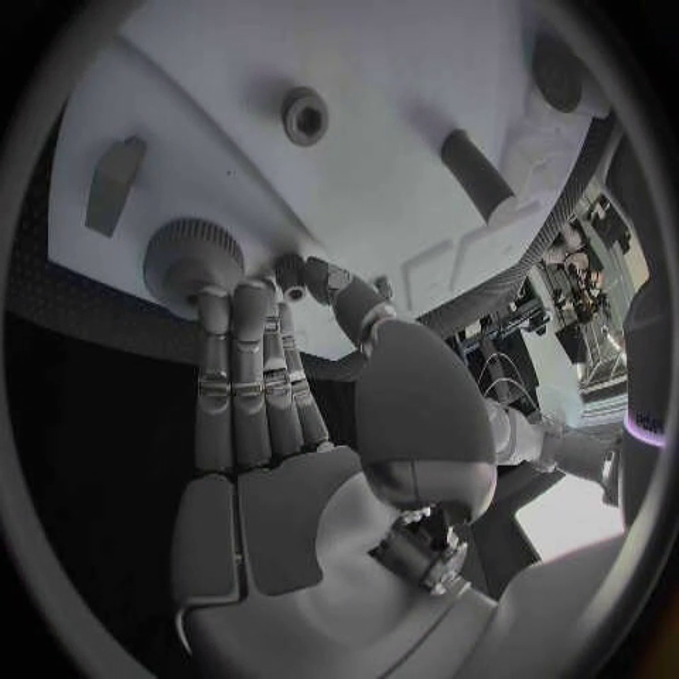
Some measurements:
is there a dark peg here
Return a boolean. true
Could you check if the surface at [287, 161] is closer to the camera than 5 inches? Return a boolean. true
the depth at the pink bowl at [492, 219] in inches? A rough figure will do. This photo doesn't show any pink bowl.
